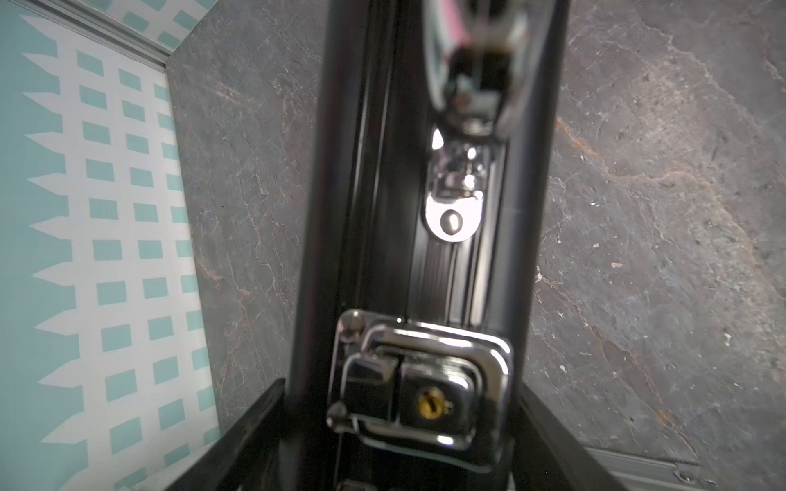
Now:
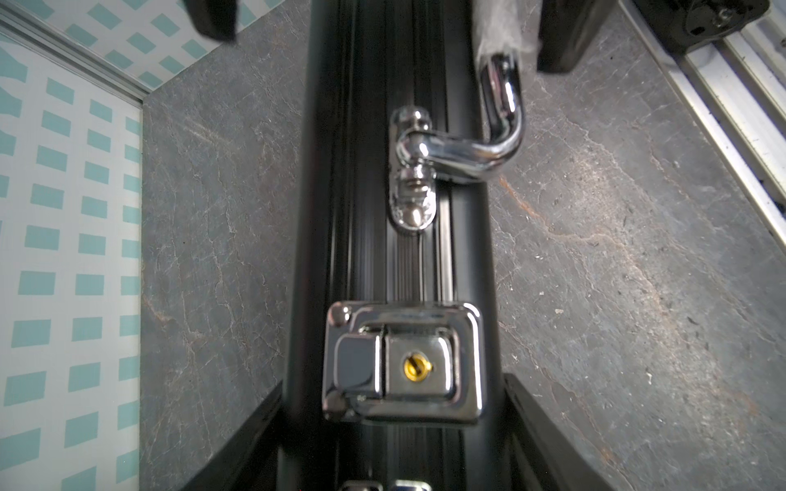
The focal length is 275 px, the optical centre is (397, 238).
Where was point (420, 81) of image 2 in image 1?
moved
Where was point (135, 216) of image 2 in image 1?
[178, 183]
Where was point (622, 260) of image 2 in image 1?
[705, 203]
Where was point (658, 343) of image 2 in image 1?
[745, 300]
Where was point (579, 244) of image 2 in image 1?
[648, 186]
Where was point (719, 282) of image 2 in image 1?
out of view
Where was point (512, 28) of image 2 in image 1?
out of view
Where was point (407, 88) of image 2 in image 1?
moved
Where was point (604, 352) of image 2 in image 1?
[670, 310]
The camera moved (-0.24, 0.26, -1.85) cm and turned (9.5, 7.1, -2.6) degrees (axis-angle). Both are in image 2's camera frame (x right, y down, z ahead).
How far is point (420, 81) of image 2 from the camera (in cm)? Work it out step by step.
Match in image 1: it moved, so can't triangulate
Depth by eye ≈ 8.6 cm
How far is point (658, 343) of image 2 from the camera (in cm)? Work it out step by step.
Match in image 1: (745, 300)
Lens distortion: small
Corrected for the turn = (745, 300) rotated by (-9.5, -7.1, 2.6) degrees = (679, 352)
Parallax in x = 679 - 658 = 21 px
Pixels from centre = 679 - 397 = 282 px
Depth = (focal length * move right - pixels from centre * move ahead) / parallax = (275 * (-0.24) - 282 * (-1.85)) / 21 = (-66 - (-521.7)) / 21 = 455.7 / 21 = 21.7 cm
